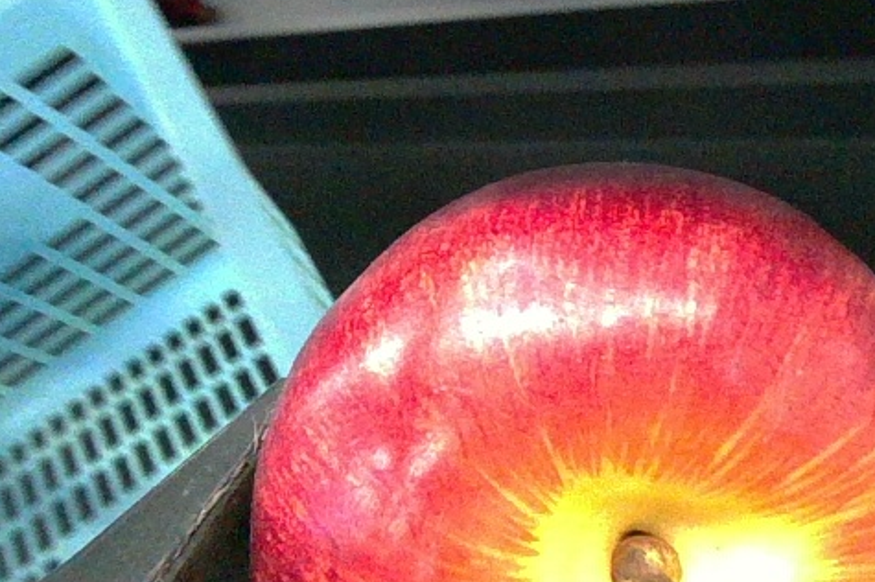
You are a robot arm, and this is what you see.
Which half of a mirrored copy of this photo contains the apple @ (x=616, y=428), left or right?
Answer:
left
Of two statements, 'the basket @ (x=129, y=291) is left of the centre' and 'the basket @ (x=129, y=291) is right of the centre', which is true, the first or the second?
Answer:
the first
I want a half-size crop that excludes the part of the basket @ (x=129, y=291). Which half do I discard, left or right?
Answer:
left
